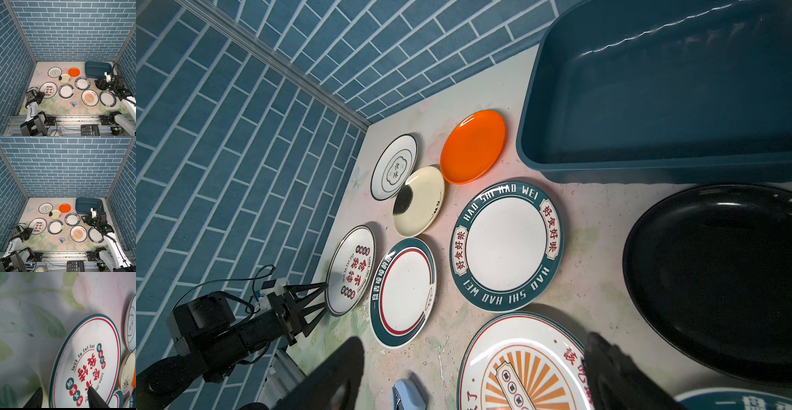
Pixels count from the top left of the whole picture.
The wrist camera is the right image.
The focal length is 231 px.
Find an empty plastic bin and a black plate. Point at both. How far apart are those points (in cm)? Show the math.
Empty plastic bin: at (633, 170), depth ~ 22.0 cm
Black plate: at (718, 277), depth ~ 20.3 cm
Offset in the image plane ~ 11.0 cm
Depth offset = 22.0 - 20.3 = 1.7 cm
Total distance = sqrt(offset in the image plane**2 + depth offset**2) = sqrt(11.0**2 + 1.7**2) = 11.1 cm
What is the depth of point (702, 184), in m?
0.228
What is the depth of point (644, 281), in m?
0.226
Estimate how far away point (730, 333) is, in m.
0.187
